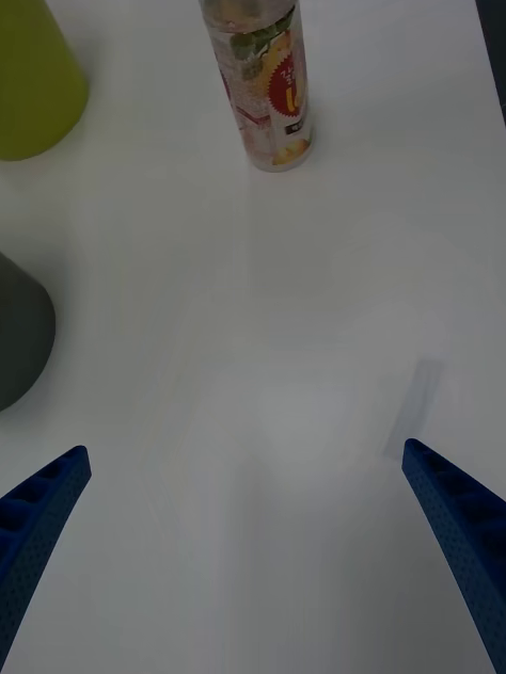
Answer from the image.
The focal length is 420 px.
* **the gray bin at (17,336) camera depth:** 34.3 centimeters
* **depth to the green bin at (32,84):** 41.5 centimeters
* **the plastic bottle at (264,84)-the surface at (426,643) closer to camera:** the surface at (426,643)
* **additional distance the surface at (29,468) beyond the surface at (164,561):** 5.1 centimeters
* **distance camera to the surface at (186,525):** 32.0 centimeters
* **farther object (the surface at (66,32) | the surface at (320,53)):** the surface at (66,32)
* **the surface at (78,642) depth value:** 30.6 centimeters
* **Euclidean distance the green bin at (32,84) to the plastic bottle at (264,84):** 26.4 centimeters
